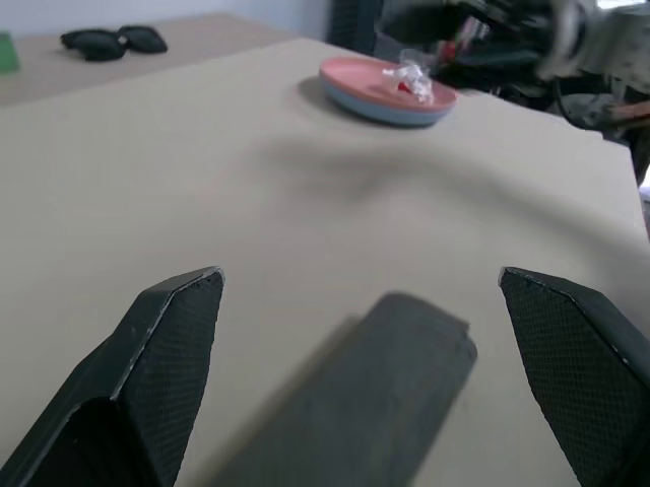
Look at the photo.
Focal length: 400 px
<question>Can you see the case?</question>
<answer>Yes.</answer>
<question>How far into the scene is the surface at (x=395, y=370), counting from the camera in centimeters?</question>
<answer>That's 21.5 cm.</answer>
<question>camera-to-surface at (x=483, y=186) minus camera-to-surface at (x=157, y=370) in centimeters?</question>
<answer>The gap is 34.6 cm.</answer>
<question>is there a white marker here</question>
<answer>No.</answer>
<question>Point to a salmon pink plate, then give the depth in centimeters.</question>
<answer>(x=382, y=84), 56.4 cm</answer>
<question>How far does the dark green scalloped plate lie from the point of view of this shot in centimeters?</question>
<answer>The camera can't see the dark green scalloped plate from here.</answer>
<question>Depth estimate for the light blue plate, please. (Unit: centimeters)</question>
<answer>45.5 cm.</answer>
